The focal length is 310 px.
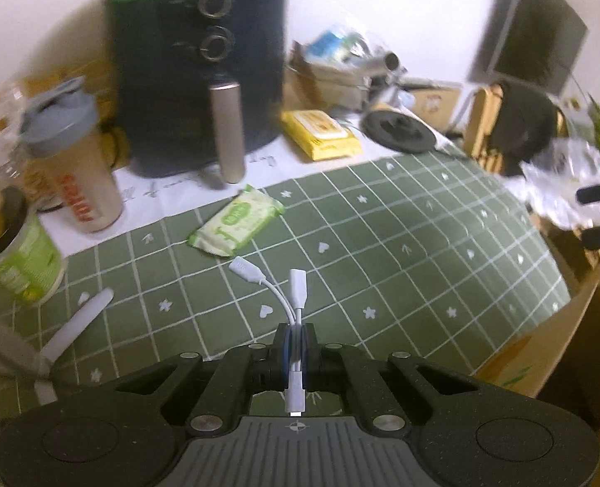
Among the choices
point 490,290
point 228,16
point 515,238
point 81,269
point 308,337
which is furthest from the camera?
point 515,238

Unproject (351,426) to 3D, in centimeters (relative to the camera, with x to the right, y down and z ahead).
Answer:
(1.1, 4.0, 5.8)

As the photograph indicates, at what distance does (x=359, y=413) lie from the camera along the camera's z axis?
0.209 ft

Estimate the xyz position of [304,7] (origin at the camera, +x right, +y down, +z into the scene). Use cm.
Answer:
(1.2, -59.2, 60.5)

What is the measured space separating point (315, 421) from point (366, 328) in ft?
0.856

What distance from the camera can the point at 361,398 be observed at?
0.068 m

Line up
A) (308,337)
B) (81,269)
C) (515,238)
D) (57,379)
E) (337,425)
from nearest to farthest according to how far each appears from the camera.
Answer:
(337,425), (308,337), (57,379), (81,269), (515,238)

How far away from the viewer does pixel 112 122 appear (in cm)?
49.7

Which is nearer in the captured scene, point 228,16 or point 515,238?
point 228,16

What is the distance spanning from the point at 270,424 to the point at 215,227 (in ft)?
1.002

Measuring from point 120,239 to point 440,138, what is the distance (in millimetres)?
618

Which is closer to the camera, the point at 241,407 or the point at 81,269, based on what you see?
the point at 241,407

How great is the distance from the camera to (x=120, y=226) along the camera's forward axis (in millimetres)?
358

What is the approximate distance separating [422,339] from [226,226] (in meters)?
0.253

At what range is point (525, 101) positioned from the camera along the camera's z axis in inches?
21.02

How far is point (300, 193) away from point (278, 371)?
0.350 metres

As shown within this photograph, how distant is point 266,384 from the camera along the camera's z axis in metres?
0.093

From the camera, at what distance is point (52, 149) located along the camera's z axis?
21.8 centimetres

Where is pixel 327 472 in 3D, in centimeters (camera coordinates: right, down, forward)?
(0.5, 4.1, 4.4)

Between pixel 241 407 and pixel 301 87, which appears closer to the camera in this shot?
pixel 241 407

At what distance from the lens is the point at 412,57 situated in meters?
0.847

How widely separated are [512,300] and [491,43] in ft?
3.605

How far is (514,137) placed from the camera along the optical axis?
58.8 centimetres
